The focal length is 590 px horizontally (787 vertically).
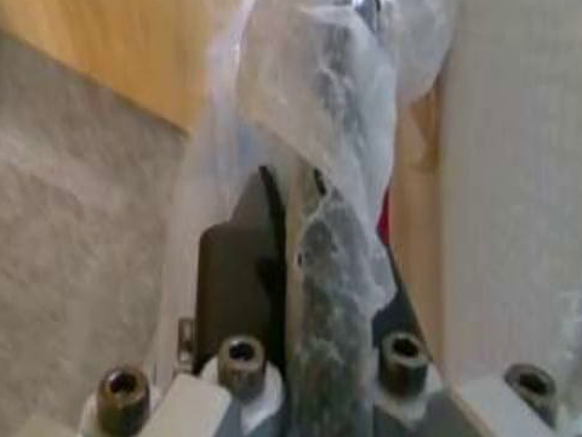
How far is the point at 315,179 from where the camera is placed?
0.371ft

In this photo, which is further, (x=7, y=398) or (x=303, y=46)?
(x=7, y=398)

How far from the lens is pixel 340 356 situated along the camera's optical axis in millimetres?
103

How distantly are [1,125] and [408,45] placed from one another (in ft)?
1.147

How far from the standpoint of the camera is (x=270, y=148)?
13.2 centimetres

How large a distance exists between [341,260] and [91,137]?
0.332 meters

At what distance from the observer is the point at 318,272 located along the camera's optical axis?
10.7cm

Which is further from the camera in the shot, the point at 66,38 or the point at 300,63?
the point at 66,38

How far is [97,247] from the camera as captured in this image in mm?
387

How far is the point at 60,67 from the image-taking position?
408 mm

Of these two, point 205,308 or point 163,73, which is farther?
point 163,73

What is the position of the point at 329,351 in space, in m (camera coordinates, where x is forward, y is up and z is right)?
(0.103, -0.017, 0.006)

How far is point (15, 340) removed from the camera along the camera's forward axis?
1.201 ft

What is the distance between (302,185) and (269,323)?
0.068 feet

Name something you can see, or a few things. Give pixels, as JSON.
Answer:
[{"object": "slipper", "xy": [569, 143]}]

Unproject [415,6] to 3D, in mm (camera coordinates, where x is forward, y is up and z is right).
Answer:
(124, 32, 25)

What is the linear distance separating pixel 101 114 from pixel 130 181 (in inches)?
1.67

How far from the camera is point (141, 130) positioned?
0.408 metres
